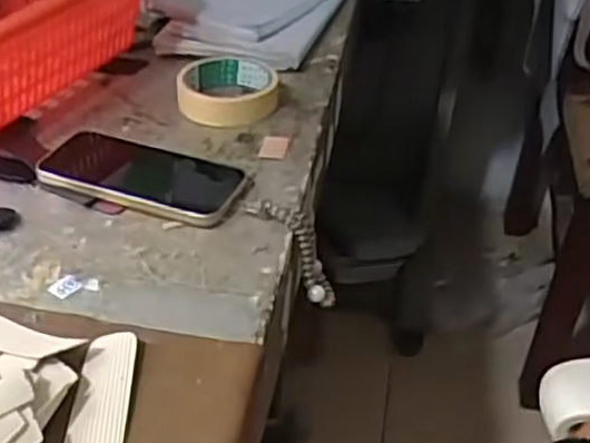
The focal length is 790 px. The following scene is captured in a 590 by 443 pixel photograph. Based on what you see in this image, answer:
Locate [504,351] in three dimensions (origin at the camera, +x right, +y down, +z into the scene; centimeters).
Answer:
(39.8, 24.8, 150.9)

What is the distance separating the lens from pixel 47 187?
62.0cm

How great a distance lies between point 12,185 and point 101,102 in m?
0.151

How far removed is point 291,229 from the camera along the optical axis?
0.597m

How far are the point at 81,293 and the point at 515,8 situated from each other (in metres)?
0.966

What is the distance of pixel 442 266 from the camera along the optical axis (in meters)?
1.605

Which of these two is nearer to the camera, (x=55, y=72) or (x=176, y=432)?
(x=176, y=432)

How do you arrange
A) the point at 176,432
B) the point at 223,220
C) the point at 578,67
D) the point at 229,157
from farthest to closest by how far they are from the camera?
the point at 578,67
the point at 229,157
the point at 223,220
the point at 176,432

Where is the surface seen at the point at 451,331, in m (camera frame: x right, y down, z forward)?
(0.293, 0.208, 1.493)

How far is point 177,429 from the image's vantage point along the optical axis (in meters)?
0.436

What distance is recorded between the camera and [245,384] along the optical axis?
0.464 metres

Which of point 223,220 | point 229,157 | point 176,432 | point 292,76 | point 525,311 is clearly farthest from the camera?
point 525,311

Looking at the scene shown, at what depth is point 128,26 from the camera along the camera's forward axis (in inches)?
31.64

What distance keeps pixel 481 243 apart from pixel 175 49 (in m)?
1.029

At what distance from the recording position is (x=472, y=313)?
153.4cm

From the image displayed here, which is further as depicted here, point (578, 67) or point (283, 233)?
point (578, 67)

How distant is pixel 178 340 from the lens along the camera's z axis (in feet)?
1.632

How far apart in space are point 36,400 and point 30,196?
248 mm

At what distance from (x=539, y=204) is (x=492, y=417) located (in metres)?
0.539

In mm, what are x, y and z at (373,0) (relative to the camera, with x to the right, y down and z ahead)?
(102, -288, 1075)

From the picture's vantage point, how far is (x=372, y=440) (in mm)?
1328

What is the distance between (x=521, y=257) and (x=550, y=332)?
1.392 feet

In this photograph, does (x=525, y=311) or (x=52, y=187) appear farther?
(x=525, y=311)
